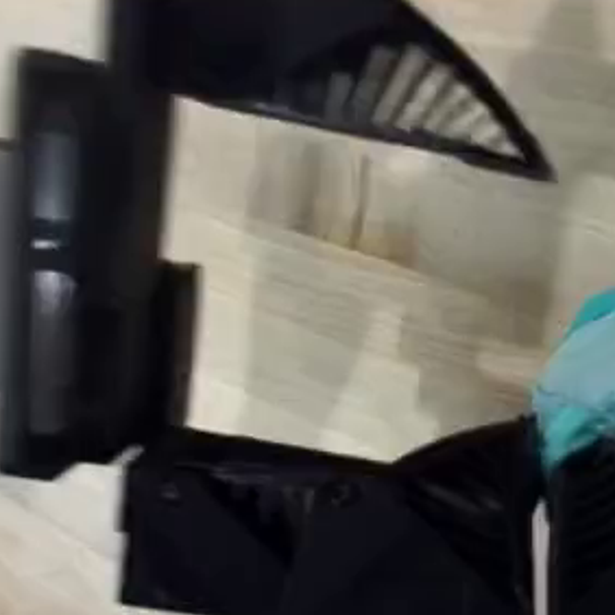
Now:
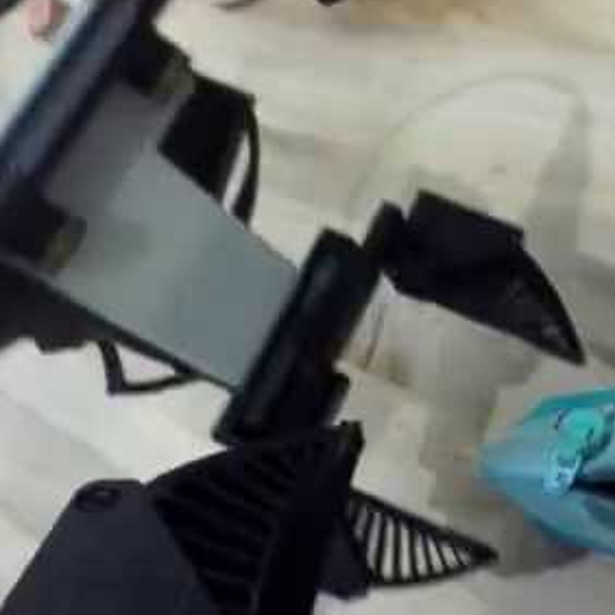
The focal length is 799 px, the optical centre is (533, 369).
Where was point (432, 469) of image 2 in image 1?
[463, 369]
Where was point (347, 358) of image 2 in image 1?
[329, 234]
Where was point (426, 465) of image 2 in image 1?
[453, 364]
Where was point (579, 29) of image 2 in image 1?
out of view
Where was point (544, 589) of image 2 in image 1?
out of view
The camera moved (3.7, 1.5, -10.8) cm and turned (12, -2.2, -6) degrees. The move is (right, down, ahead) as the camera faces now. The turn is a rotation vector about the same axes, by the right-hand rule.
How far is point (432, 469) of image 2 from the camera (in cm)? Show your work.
Same point in image 1: (463, 369)
Lens distortion: small
Corrected for the turn = (463, 369) rotated by (-12, 2.2, 6) degrees = (484, 532)
Disparity in y = 532 - 469 = 63 px
Pixels from centre = 532 - 369 = 163 px
Depth = (focal length × move down - pixels from centre × move ahead) / disparity = (799 × 1.5 - 163 × (-10.8)) / 63 = (1198.5 - (-1760.4)) / 63 = 2958.9 / 63 = 47.0 cm
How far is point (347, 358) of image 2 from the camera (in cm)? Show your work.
Same point in image 1: (329, 234)
Lens distortion: small
Corrected for the turn = (329, 234) rotated by (-12, 2.2, 6) degrees = (370, 384)
Disparity in y = 384 - 358 = 26 px
Pixels from centre = 384 - 369 = 15 px
Depth = (focal length × move down - pixels from centre × move ahead) / disparity = (799 × 1.5 - 15 × (-10.8)) / 26 = (1198.5 - (-162)) / 26 = 1360.5 / 26 = 52.3 cm
